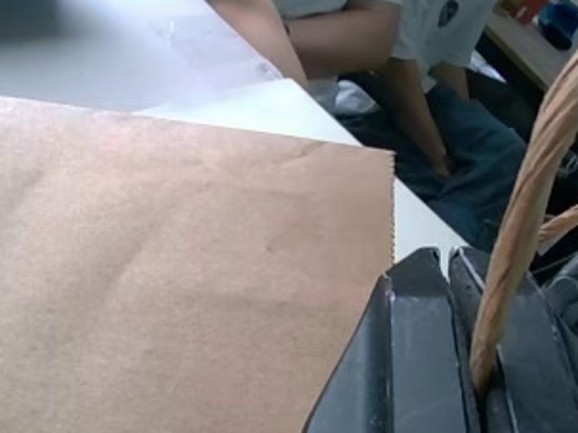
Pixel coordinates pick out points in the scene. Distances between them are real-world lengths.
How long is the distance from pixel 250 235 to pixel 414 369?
0.120 metres

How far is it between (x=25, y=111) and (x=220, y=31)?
1.575 feet

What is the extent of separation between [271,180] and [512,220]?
0.134 m

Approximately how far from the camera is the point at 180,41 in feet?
1.979

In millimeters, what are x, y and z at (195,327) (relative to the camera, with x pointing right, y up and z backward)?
(-20, -24, -166)

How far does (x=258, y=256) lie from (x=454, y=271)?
0.101 metres

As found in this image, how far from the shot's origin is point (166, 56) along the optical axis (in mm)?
567

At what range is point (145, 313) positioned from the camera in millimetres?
167

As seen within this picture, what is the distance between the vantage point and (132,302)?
0.555ft

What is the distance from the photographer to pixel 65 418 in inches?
5.82

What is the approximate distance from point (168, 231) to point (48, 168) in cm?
3.8

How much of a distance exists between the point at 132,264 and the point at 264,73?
1.670ft

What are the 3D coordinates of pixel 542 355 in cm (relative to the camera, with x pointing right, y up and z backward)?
(2.3, -1.3, -6.7)

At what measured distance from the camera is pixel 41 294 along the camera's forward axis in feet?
0.554

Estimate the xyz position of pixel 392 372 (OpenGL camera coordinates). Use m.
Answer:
(0.009, -0.014, -0.067)

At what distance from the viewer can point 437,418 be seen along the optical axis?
62mm

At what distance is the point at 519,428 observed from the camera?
61 millimetres

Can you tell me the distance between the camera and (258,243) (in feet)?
0.602
